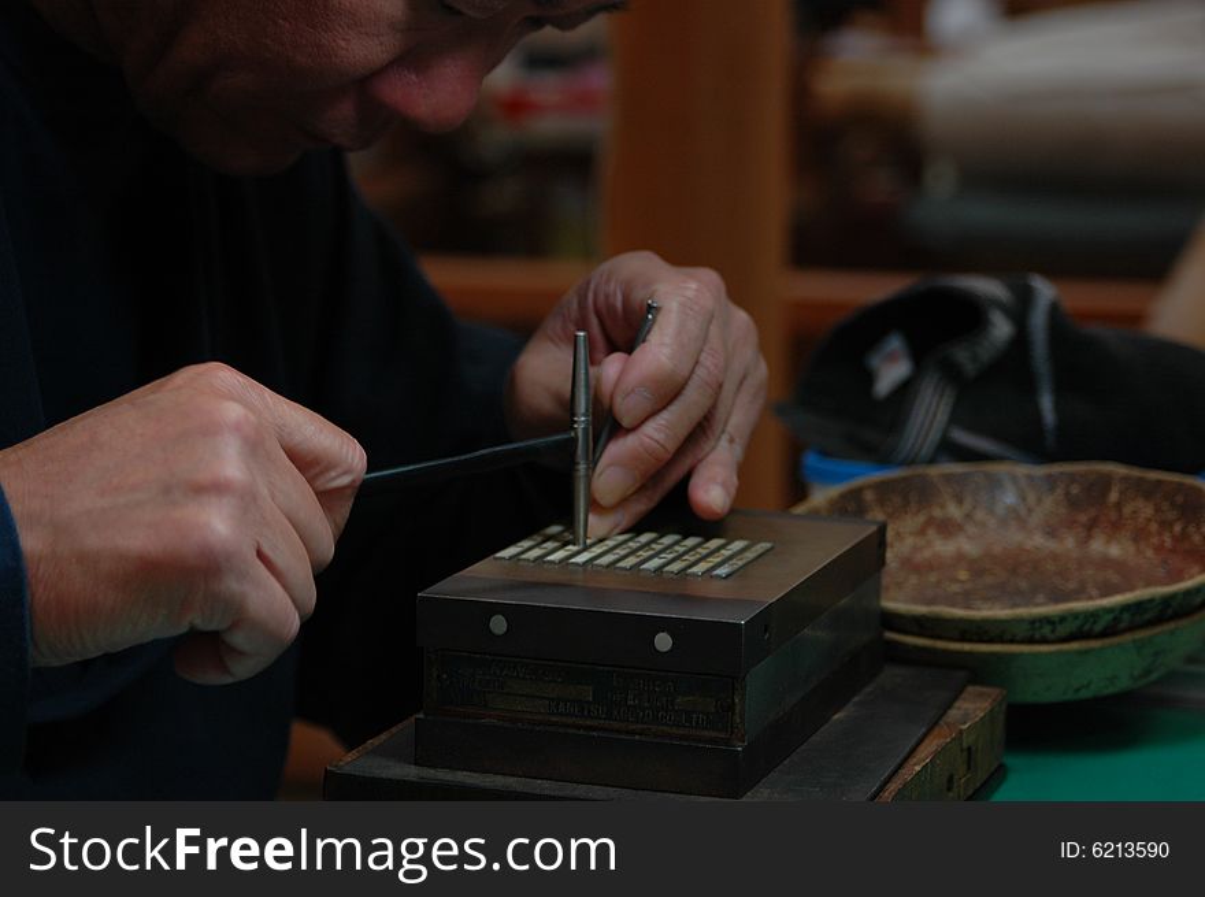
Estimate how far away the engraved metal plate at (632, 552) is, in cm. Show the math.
Edges: (493, 557), (772, 545)
True size: about 8.9 cm
Size in the image = sqrt((772 - 493)^2 + (557 - 545)^2) = 279 px
Focal length: about 2910 px
Distance from the camera = focal length * true size / size in the image = 2910 * 8.9 / 279 = 92.8 cm
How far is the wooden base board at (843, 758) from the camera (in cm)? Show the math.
Edges: (336, 763), (1002, 763)
True size: about 20.4 cm
Size in the image = 1002 - 336 = 666 px
Distance from the camera = focal length * true size / size in the image = 2910 * 20.4 / 666 = 89.1 cm
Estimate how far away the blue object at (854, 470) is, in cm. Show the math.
Edges: (803, 452), (893, 469)
True size: about 3.8 cm
Size in the image = sqrt((893 - 803)^2 + (469 - 452)^2) = 92 px
Distance from the camera = focal length * true size / size in the image = 2910 * 3.8 / 92 = 120.2 cm
